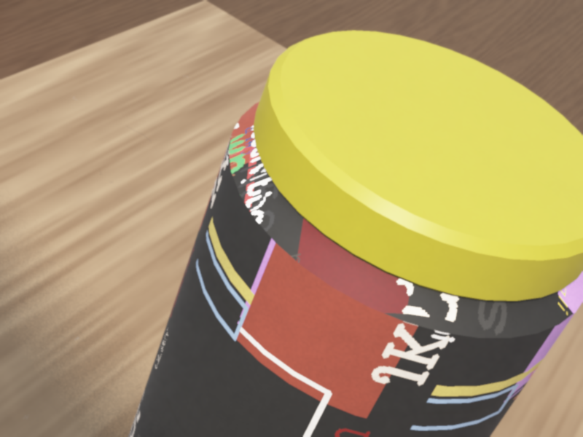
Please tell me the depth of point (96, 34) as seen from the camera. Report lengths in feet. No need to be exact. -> From the lens, point (96, 34) is about 6 feet away.
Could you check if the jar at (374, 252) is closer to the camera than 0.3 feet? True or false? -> False.
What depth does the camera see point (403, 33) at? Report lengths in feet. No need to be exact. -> Measured from the camera, point (403, 33) is 8 feet away.
